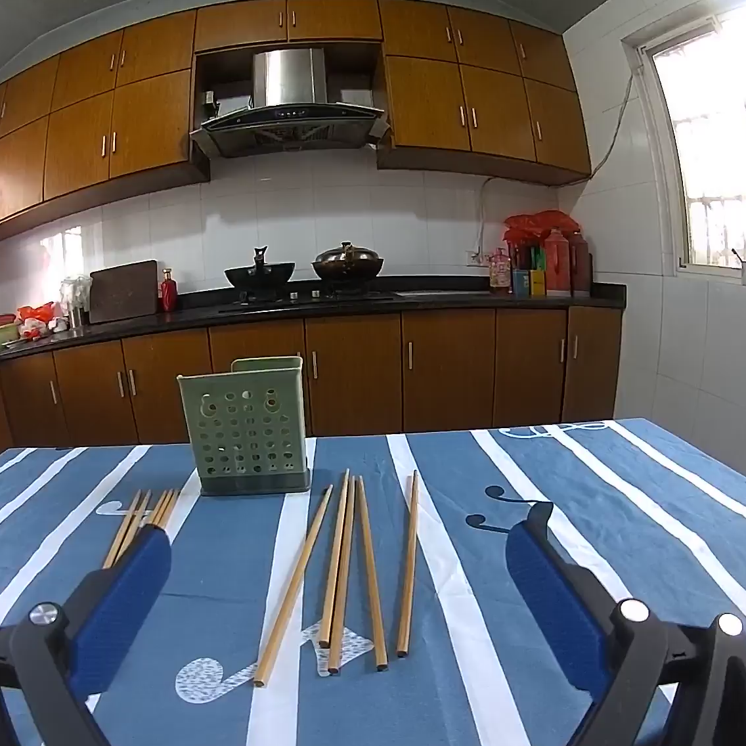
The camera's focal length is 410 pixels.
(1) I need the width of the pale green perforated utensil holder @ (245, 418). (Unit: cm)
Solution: 12.8 centimeters
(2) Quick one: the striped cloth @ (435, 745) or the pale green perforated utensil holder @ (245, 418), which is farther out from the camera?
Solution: The pale green perforated utensil holder
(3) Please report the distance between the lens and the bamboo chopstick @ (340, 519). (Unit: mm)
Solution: 384 millimeters
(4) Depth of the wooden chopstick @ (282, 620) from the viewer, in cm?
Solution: 26.3 centimeters
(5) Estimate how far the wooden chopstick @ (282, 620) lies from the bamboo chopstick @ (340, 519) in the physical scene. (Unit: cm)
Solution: 13.6 centimeters
